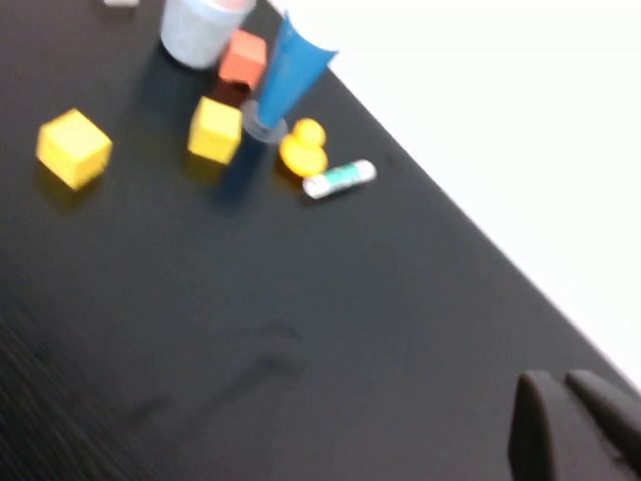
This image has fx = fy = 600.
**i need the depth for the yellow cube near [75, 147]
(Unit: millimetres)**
467

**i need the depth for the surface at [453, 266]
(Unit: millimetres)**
673

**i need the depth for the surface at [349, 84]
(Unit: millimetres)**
748

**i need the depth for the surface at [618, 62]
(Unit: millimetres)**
573

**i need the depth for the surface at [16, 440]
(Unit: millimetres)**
382

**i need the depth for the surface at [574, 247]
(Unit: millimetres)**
685

